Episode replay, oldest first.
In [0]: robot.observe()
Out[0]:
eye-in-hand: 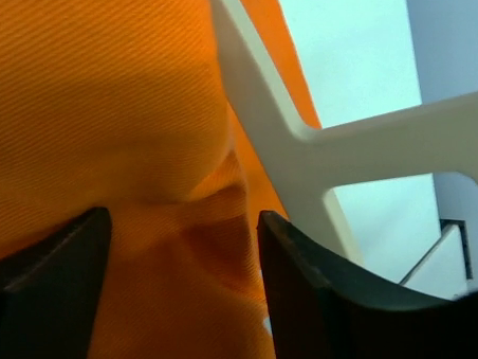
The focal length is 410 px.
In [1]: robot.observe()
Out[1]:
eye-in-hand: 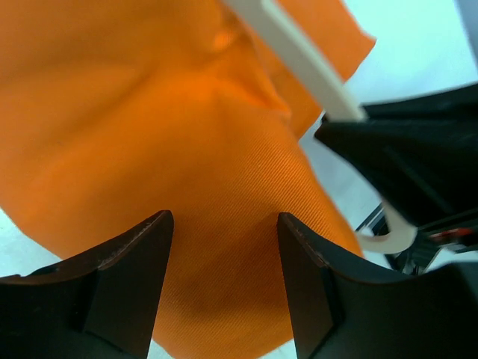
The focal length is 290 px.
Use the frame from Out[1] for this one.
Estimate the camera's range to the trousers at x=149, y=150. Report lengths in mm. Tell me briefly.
Somewhere near 180 mm.
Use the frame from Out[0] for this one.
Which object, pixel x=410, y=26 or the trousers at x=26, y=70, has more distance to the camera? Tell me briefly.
It would be pixel x=410, y=26.
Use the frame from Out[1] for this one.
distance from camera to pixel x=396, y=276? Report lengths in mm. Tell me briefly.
It's 67 mm away.
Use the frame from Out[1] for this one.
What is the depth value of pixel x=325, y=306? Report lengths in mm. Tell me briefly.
Around 73 mm.
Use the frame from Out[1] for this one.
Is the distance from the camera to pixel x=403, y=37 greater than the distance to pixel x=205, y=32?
yes
